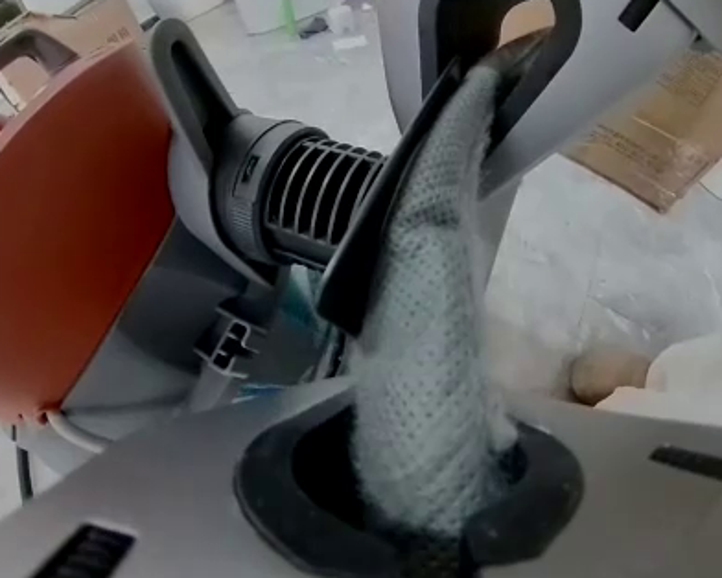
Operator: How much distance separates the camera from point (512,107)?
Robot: Approximately 6.6 centimetres.
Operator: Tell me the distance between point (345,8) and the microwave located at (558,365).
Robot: Not in frame.
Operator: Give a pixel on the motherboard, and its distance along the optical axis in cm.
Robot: Motherboard not found.
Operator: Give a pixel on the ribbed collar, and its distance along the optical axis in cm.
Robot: (310,192), 8.1 centimetres
